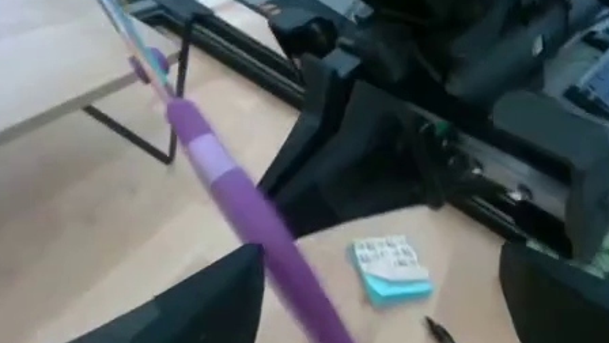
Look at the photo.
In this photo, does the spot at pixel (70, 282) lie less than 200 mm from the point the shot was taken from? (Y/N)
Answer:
N
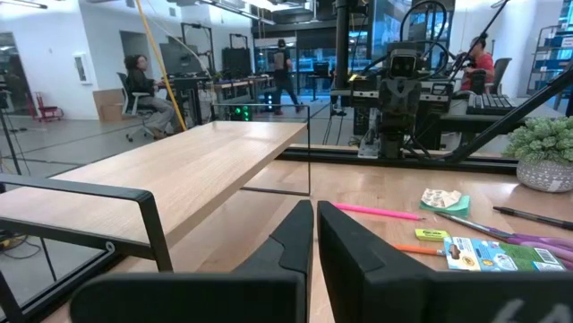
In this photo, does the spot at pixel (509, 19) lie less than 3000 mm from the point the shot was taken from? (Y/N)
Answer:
N
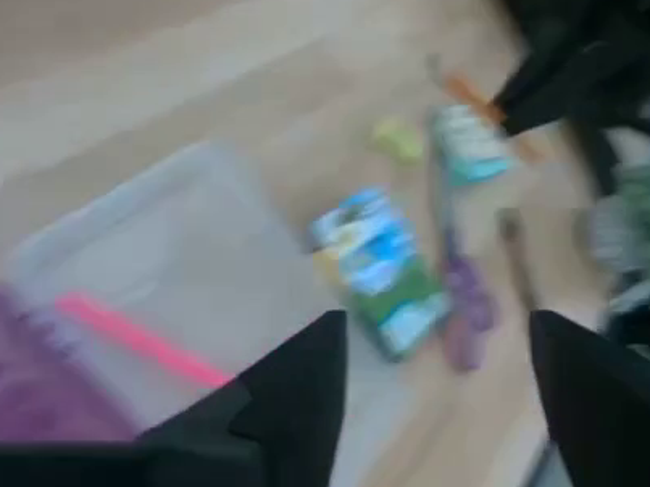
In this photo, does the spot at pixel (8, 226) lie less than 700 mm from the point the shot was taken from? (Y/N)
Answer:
Y
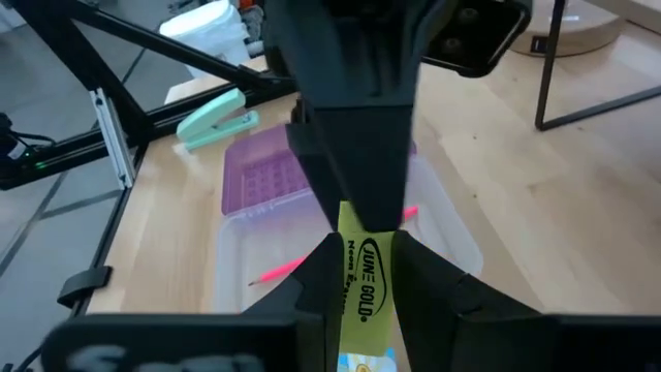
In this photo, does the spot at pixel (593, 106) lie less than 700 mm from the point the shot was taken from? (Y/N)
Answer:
Y
